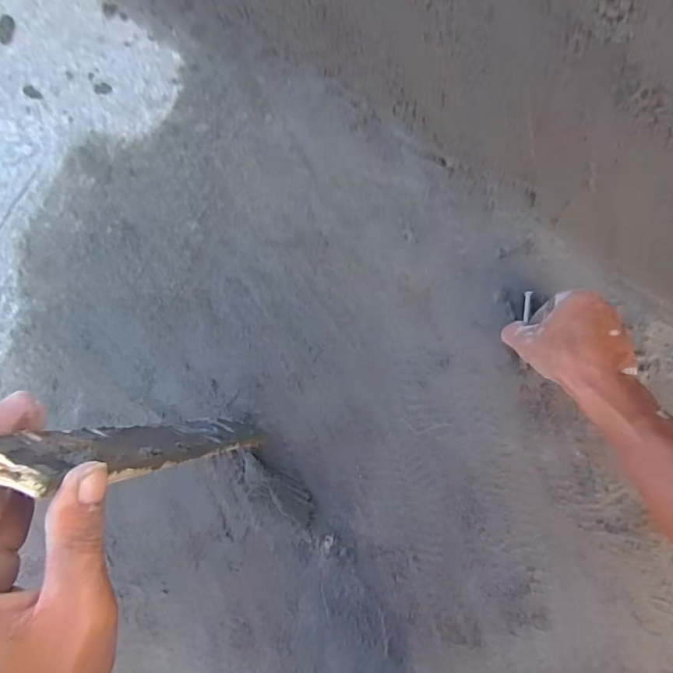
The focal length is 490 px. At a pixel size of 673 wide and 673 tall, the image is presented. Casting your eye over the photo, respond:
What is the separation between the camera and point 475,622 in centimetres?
51.7

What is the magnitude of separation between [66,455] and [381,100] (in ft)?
1.558

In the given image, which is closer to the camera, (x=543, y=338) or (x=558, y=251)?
(x=543, y=338)

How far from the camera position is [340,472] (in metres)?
0.547

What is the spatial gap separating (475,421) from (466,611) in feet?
0.687

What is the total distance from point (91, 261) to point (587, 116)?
0.522 metres

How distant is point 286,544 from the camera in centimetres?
54.4

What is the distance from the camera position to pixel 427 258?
0.557m

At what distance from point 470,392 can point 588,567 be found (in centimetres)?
21.9

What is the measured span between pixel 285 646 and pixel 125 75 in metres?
0.704

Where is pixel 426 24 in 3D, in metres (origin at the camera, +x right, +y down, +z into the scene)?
(0.065, -0.229, 0.407)

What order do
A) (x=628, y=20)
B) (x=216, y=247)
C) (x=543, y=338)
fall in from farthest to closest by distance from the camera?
(x=216, y=247), (x=543, y=338), (x=628, y=20)

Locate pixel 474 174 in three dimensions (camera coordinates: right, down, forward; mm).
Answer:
(141, -163, 549)

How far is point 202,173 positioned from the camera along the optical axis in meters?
0.590

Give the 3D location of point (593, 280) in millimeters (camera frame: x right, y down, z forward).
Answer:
(259, -52, 533)

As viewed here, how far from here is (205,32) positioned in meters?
0.606

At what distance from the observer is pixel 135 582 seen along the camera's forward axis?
0.554 meters

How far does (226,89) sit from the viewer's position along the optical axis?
59.6 cm

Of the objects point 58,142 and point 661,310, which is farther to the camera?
point 58,142

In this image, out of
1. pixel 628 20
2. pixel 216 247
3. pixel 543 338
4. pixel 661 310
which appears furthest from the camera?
pixel 216 247

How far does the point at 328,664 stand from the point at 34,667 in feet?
1.489

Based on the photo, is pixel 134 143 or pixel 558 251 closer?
pixel 558 251

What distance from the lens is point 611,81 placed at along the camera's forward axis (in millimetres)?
336
